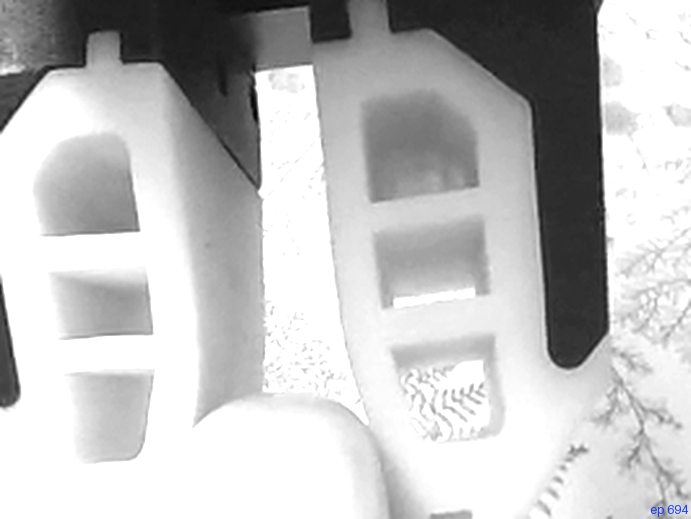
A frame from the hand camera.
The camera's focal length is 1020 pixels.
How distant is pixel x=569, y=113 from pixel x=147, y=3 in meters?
about 0.040 m

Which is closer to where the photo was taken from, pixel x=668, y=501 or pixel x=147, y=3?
pixel x=147, y=3

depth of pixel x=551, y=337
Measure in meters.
about 0.099 m

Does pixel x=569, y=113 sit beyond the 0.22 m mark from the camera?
no

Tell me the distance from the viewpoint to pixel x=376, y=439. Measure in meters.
about 0.101 m

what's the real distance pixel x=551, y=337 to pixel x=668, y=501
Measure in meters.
about 0.299 m

